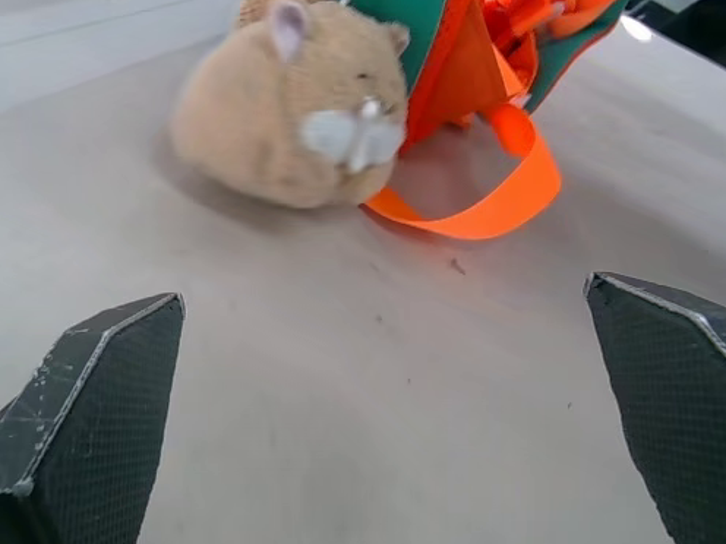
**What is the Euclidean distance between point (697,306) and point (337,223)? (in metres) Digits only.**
0.164

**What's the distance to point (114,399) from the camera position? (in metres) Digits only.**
0.071

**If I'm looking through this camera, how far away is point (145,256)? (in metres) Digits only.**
0.185

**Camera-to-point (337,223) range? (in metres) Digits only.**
0.231

